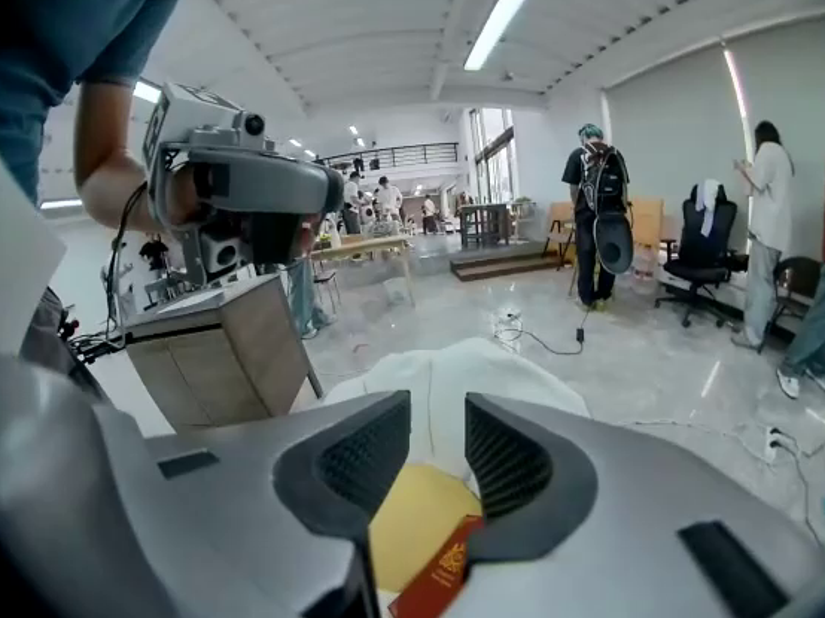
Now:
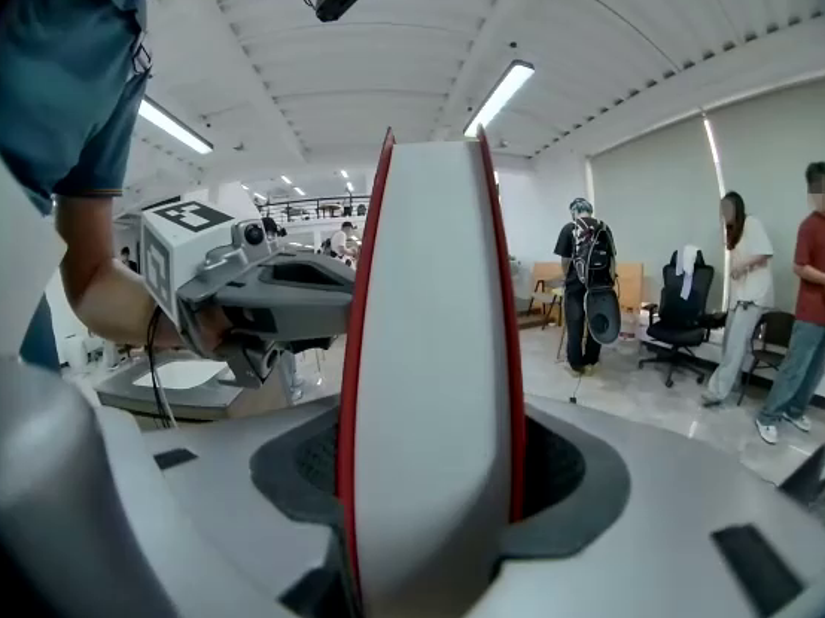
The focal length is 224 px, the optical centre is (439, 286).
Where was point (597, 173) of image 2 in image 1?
[614, 107]
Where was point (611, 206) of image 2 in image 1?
[628, 140]
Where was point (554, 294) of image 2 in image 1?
[570, 233]
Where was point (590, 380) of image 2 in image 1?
[601, 315]
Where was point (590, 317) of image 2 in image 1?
[601, 247]
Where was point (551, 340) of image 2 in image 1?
[565, 279]
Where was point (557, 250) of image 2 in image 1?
[565, 177]
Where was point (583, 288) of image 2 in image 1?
[592, 215]
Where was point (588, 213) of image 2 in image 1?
[599, 139]
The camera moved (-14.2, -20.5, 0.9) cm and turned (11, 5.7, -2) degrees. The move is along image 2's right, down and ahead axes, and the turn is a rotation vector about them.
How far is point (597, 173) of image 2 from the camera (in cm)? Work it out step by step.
Match in image 1: (614, 107)
Lens distortion: too large to triangulate
Depth ≈ 256.5 cm
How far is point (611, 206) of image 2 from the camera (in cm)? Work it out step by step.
Match in image 1: (628, 140)
Lens distortion: too large to triangulate
Depth ≈ 249.9 cm
